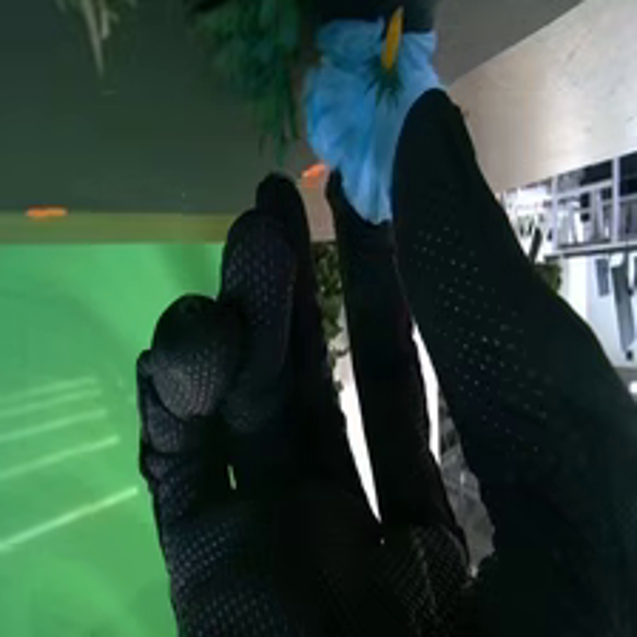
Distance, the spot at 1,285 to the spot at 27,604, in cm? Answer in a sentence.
The actual distance between the spot at 1,285 and the spot at 27,604 is close to 53.0 cm.
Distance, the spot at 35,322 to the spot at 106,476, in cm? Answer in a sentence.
The actual distance between the spot at 35,322 and the spot at 106,476 is close to 34.4 cm.
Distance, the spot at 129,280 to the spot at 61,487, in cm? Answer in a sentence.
The actual distance between the spot at 129,280 and the spot at 61,487 is close to 42.0 cm.
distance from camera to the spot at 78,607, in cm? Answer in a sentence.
From the lens, the spot at 78,607 is about 102.4 cm away.
